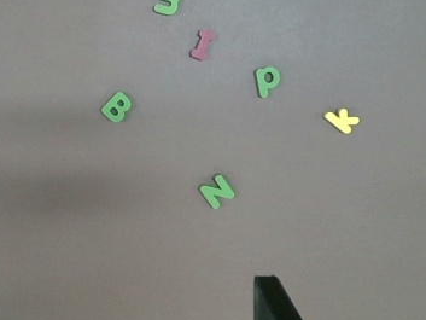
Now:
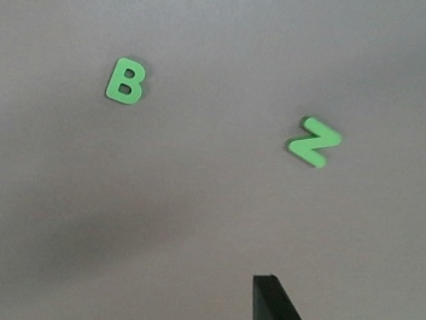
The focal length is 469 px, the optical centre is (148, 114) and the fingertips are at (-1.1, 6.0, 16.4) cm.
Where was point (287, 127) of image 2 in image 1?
[204, 175]
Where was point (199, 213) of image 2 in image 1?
[129, 208]
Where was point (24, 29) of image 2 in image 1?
[67, 50]
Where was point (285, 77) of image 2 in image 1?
[214, 144]
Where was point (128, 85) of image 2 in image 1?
[117, 110]
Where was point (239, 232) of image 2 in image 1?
[150, 231]
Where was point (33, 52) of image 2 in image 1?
[67, 66]
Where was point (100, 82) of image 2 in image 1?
[100, 101]
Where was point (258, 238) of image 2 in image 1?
[160, 240]
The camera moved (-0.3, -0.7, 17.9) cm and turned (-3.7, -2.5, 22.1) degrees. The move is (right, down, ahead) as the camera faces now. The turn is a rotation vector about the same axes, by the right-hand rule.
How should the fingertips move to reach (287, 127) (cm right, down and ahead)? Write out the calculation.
In image 1: (204, 175)
Lens distortion: small
With the camera's turn undone = (204, 175) rotated by (3.7, 2.5, -22.1) degrees = (237, 116)
Shift in x = 237 − 287 = -50 px
Pixels from centre = 237 − 148 = 89 px
Depth = (focal length × move right − pixels from centre × move ahead) ÷ shift = (469 × (-0.3) − 89 × 17.9) ÷ (-50) = (-140.7 − 1593.1) ÷ (-50) = -1733.8 ÷ (-50) = 34.7 cm
Right of the camera = (x − centre x) × depth ÷ focal length = (287 − 148) × 34.7 ÷ 469 = 10.3 cm
Down from the camera = (y − centre y) × depth ÷ focal length = (127 − 114) × 34.7 ÷ 469 = 1.0 cm
Offset = (right, down, depth) − fingertips = (10.3, 1.0, 34.7) − (-1.1, 6.0, 16.4) = (11.4, -5.0, 18.3) cm
Between the fingers? no
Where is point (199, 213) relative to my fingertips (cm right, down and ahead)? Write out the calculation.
In image 1: (129, 208)
Lens distortion: small
With the camera's turn undone = (129, 208) rotated by (3.7, 2.5, -22.1) degrees = (180, 174)
Shift in y = 174 − 213 = -39 px
Pixels from centre = 174 − 114 = 60 px
Depth = (focal length × move down − pixels from centre × move ahead) ÷ shift = (469 × (-0.7) − 60 × 17.9) ÷ (-39) = (-328.3 − 1074) ÷ (-39) = -1402.3 ÷ (-39) = 36.0 cm
Right of the camera = (x − centre x) × depth ÷ focal length = (199 − 148) × 36.0 ÷ 469 = 3.9 cm
Down from the camera = (y − centre y) × depth ÷ focal length = (213 − 114) × 36.0 ÷ 469 = 7.6 cm
Offset = (right, down, depth) − fingertips = (3.9, 7.6, 36.0) − (-1.1, 6.0, 16.4) = (5.0, 1.6, 19.6) cm
Between the fingers? no
